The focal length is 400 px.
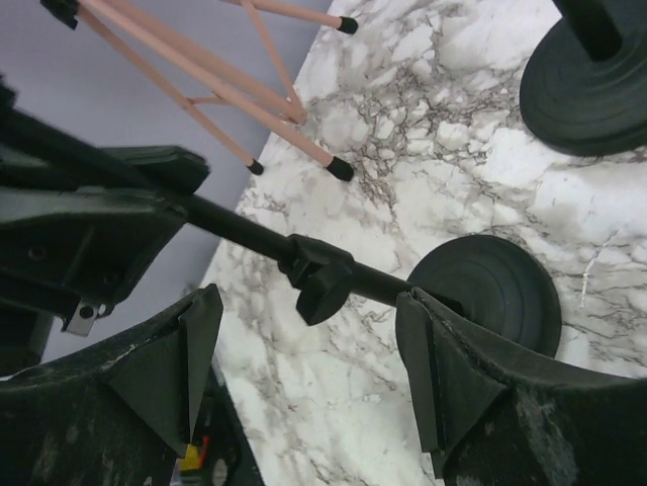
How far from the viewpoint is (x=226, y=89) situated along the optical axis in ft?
1.26

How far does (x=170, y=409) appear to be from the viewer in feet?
0.34

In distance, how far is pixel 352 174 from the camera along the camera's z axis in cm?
42.2

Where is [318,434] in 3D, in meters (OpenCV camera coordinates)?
(-0.007, 0.164, 0.343)

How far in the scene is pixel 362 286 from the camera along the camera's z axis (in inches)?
7.51

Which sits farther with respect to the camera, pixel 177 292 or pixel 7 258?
pixel 177 292

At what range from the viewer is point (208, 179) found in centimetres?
68.2

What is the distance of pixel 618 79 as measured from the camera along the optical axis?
216mm

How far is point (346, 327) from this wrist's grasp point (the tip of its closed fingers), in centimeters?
21.7

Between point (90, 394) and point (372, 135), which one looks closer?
point (90, 394)

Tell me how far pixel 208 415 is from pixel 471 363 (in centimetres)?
47.7

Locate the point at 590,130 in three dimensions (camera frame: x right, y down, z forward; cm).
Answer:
(15.1, -6.6, 22.3)

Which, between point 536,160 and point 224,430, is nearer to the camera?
point 536,160

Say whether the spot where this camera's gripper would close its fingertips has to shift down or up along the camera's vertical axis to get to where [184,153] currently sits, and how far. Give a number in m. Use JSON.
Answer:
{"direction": "up", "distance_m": 0.052}

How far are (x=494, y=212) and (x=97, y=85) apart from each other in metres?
0.57

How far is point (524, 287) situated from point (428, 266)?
0.07 meters

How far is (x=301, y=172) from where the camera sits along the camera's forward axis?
1.707 feet

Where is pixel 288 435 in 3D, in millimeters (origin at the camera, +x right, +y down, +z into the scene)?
(-36, 181, 375)

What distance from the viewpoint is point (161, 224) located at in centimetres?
13.7

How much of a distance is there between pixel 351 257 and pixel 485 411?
0.12 metres

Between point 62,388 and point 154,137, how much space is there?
633 mm

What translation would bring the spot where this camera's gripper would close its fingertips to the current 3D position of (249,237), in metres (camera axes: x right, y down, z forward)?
(-0.025, -0.023, 0.011)

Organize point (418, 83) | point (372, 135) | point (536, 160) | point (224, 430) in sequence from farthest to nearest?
point (224, 430)
point (372, 135)
point (418, 83)
point (536, 160)

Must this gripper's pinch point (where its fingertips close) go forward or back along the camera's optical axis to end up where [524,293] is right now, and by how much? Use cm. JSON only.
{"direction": "forward", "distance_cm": 7.5}

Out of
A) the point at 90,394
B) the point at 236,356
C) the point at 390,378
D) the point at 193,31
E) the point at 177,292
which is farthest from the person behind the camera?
the point at 177,292

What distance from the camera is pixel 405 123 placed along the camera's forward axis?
14.99 inches

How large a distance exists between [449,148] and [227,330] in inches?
14.99
